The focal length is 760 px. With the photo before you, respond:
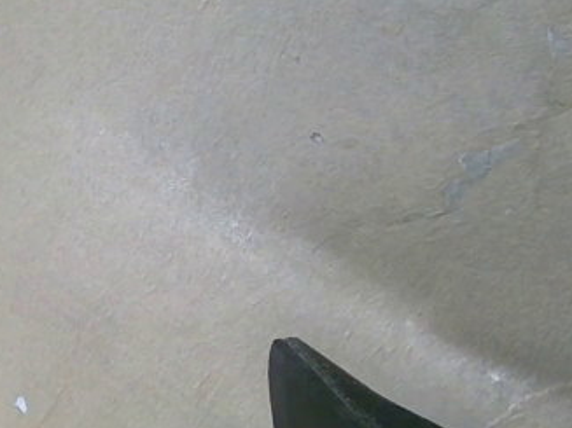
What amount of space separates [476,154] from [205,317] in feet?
0.27

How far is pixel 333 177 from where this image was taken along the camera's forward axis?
19.0 centimetres

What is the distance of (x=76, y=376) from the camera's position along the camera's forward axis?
0.767ft

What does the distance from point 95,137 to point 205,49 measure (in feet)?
0.14

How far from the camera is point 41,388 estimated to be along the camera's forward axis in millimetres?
240

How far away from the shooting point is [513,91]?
0.17 meters

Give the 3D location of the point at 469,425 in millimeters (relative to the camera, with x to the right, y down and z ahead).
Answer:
(42, 50, 189)

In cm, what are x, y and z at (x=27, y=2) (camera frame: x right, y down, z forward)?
(-7.5, -6.2, 21.4)

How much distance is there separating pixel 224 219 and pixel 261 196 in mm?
12

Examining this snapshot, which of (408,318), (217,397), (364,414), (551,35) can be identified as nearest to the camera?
(364,414)

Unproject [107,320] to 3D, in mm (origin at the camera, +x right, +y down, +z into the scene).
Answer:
(-54, 32, 224)

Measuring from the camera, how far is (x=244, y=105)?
0.641ft

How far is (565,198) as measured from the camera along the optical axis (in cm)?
17.3

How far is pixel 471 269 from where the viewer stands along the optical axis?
0.597 feet

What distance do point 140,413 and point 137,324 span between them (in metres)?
0.03

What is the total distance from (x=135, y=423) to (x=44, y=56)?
114mm

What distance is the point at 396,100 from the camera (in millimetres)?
182

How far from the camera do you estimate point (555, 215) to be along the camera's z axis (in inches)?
6.85

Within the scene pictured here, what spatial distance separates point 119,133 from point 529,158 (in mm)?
104

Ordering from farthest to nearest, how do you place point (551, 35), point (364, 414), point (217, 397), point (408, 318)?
point (217, 397) > point (408, 318) > point (551, 35) > point (364, 414)

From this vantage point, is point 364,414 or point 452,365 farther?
point 452,365

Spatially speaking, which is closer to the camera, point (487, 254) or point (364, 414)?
point (364, 414)

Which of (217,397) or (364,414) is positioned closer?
(364,414)
